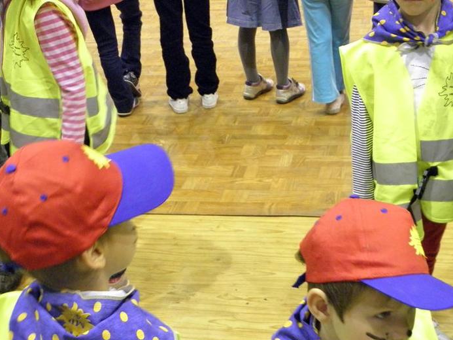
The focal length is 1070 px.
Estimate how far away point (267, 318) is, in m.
2.53
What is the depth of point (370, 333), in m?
1.48
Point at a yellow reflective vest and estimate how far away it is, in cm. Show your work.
Pixel: (427, 123)
Endpoints: (433, 47), (433, 220)
Size in pixels = 220 − 47 = 173 px
Real size ≈ 33.0 cm
Distance from the camera = focal length × real size ÷ size in pixels = 1070 × 33.0 ÷ 173 = 204.1 cm
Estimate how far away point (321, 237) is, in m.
1.47
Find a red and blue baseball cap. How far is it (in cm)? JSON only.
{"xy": [70, 197], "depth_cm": 148.2}
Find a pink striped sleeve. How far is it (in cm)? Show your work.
Pixel: (64, 67)
Endpoints: (48, 3), (82, 142)
Size in pixels = √((82 − 48)² + (142 − 3)²) = 143 px
Real size ≈ 30.3 cm
Distance from the camera = focal length × real size ÷ size in pixels = 1070 × 30.3 ÷ 143 = 226.7 cm
